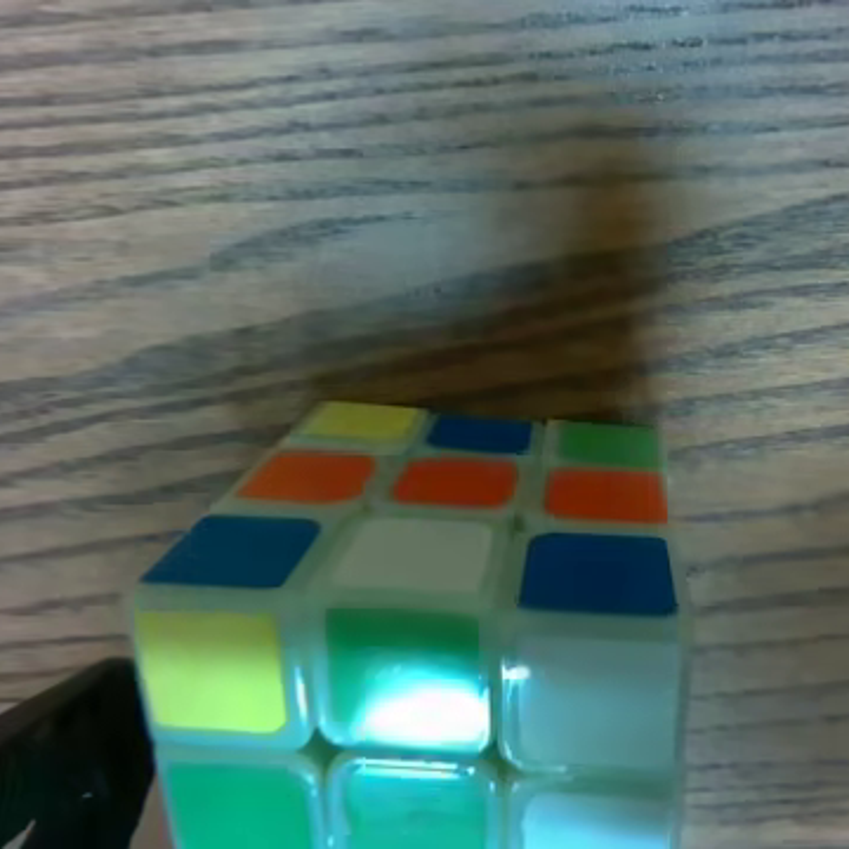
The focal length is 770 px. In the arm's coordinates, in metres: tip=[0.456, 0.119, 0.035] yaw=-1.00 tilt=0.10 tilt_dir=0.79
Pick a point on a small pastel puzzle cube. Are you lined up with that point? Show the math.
Small pastel puzzle cube: at (413, 609)
Spot straight below the gripper: (508, 702)
Gap right in the picture ≈ -0.008 m
Gap up in the picture ≈ 0.022 m
Picture right, in the arm's axes = (cos(yaw), sin(yaw)) = (cos(-1.00), sin(-1.00)) = (0.540, -0.841)
Picture up, in the arm's axes = (-sin(yaw), cos(yaw)) = (0.841, 0.540)
Move = gap right * picture right + gap up * picture up = -0.008 * (0.540, -0.841) + 0.022 * (0.841, 0.540) = (0.014, 0.019) m
Goal = tip + move = (0.456, 0.119) + (0.014, 0.019) = (0.470, 0.138) m
Distance to move = sqrt(0.014^2 + 0.019^2) = 0.024 m
Lined up (within 0.02 m)? 0.024 >= 0.02, so no
